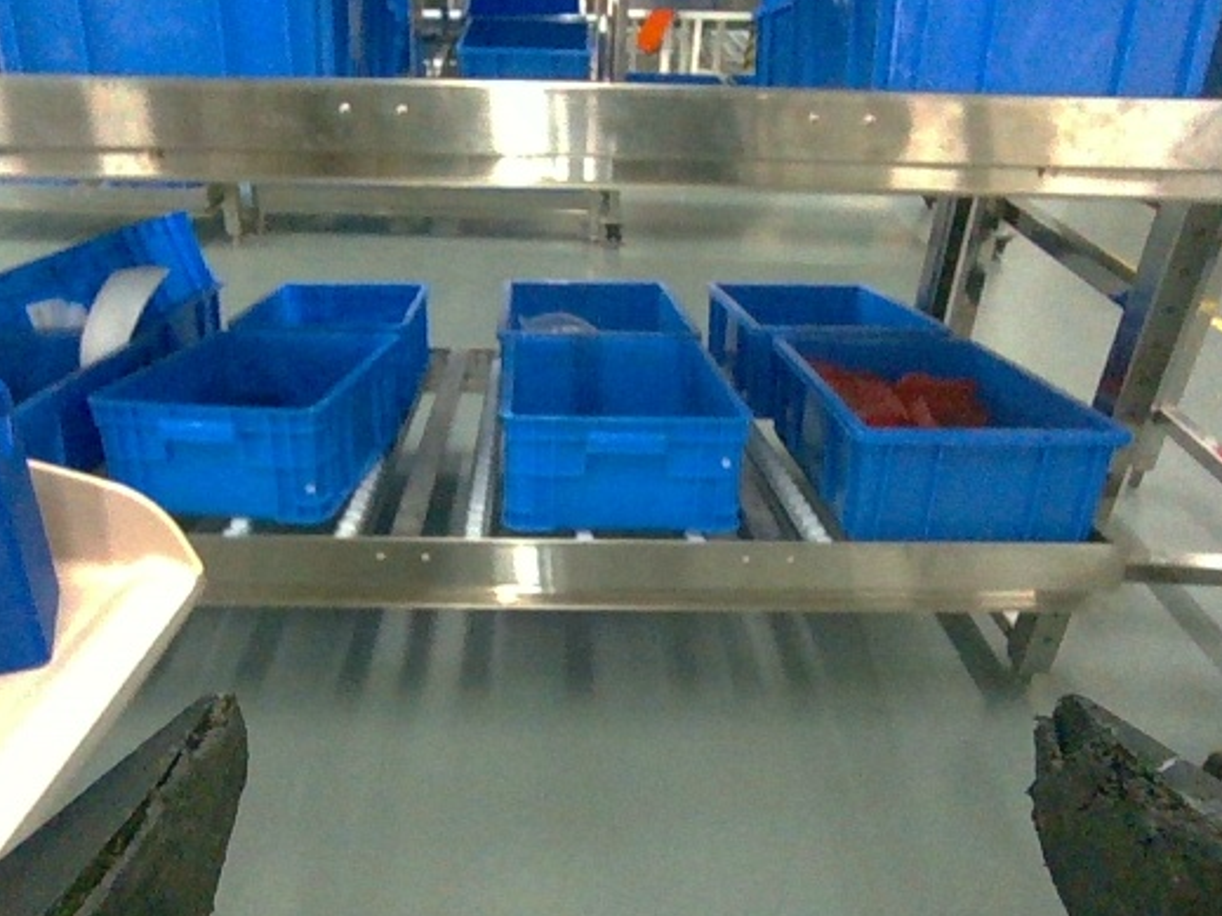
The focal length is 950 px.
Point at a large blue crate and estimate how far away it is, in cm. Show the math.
Position in the image: (655, 465)
Edge pixels: (505, 433), (747, 433)
Size in the image = 747 - 505 = 242 px
Real size ≈ 31.6 cm
Distance from the camera = focal length * real size / size in the image = 950 * 31.6 / 242 = 124.0 cm
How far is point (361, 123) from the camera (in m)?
0.906
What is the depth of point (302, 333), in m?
1.551
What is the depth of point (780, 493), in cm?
129.2
